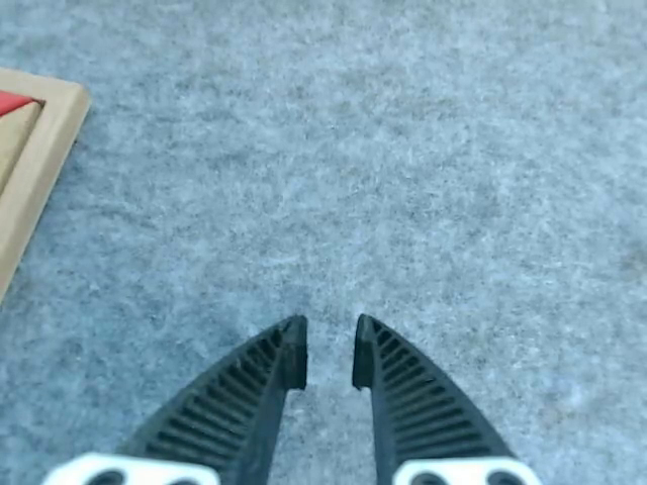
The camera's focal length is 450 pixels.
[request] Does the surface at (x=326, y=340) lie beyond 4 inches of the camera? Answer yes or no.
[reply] yes
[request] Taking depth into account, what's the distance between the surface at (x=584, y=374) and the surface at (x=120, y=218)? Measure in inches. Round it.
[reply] 7 inches
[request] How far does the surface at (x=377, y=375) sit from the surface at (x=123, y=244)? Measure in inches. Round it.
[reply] 4 inches
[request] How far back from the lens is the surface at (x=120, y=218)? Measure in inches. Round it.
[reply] 6 inches
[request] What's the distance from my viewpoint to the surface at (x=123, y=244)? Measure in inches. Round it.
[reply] 6 inches
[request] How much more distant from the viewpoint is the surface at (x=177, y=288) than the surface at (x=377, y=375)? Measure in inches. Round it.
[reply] 2 inches
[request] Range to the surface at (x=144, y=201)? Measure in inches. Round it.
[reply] 7 inches
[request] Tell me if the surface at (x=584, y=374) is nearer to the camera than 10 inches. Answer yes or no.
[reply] yes
